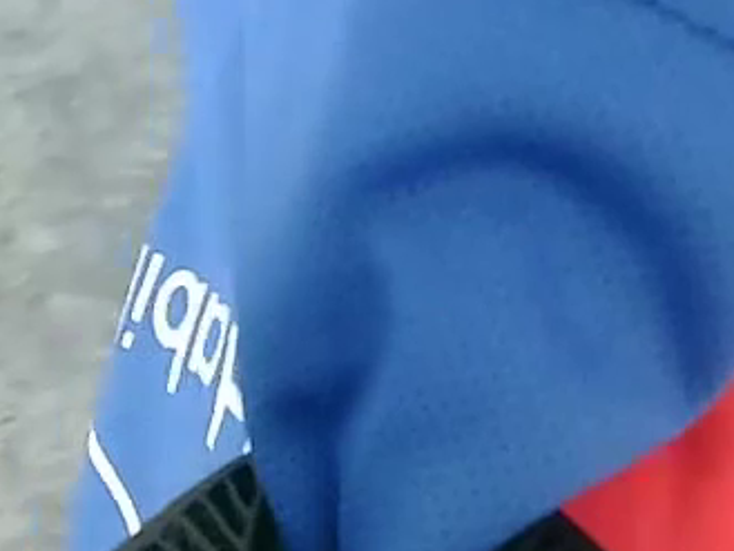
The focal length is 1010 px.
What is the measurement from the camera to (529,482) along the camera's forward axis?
0.105 meters

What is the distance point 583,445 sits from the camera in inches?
4.16

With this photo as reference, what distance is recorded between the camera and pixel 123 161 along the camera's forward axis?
250 millimetres

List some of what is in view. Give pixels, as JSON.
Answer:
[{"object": "blue shirt", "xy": [554, 172]}]

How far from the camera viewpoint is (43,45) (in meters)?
0.249

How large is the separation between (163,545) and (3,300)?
16.3cm

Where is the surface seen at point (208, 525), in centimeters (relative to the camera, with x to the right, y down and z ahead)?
(-1.7, 2.7, 11.1)

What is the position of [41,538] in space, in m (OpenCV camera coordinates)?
(-0.081, 0.066, 0.257)

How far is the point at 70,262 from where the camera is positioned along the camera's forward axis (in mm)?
252

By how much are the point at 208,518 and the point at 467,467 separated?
1.16 inches

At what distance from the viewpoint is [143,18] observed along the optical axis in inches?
9.76

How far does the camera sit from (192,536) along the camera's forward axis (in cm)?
10.8

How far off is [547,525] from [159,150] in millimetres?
166

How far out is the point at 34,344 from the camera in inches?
9.98
